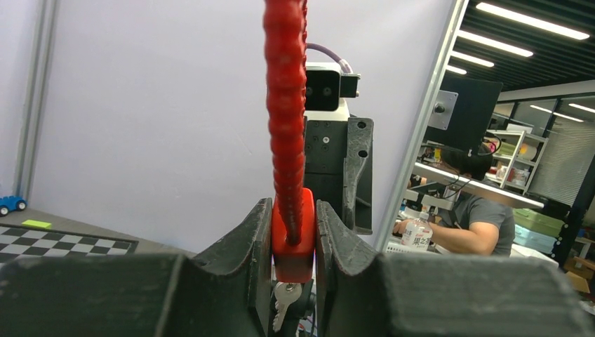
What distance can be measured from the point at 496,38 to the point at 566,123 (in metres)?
1.67

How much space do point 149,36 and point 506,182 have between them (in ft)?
15.91

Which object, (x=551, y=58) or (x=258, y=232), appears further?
(x=551, y=58)

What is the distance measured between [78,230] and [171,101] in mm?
426

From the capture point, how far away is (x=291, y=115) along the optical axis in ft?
0.22

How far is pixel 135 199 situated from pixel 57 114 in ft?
1.03

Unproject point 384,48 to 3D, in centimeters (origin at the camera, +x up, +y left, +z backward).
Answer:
(32.1, -23.3, -80.4)

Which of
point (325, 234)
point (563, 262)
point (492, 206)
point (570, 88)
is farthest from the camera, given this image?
point (570, 88)

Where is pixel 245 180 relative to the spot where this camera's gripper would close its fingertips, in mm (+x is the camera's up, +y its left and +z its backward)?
(-14, 144, -705)

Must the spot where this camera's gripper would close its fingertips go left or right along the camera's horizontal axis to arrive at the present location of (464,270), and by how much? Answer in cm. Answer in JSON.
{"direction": "right", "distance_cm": 2.2}

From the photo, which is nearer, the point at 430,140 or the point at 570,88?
the point at 430,140

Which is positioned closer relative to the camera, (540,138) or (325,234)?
(325,234)

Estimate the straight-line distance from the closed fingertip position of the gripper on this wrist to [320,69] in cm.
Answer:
16.7

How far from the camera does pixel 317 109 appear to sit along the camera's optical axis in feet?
0.97

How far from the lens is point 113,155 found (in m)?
0.84

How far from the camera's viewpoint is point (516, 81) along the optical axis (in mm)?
4605

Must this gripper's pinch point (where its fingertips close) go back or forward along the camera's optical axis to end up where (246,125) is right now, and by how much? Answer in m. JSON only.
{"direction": "forward", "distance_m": 0.685}

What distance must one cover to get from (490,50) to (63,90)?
4697 mm

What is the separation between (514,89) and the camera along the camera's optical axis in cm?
480.8

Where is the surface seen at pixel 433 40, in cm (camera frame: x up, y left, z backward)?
(34.3, -36.3, -80.1)

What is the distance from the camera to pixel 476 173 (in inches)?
37.53

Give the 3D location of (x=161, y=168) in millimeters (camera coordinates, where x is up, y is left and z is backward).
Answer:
(3, 384, -850)

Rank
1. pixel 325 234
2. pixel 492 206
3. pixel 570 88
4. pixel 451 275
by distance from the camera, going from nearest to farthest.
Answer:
pixel 451 275 → pixel 325 234 → pixel 492 206 → pixel 570 88

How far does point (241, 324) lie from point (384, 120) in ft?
2.69

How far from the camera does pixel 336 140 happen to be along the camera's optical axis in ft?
0.90

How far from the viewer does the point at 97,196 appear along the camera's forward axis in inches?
33.86

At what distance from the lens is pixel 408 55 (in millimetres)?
807
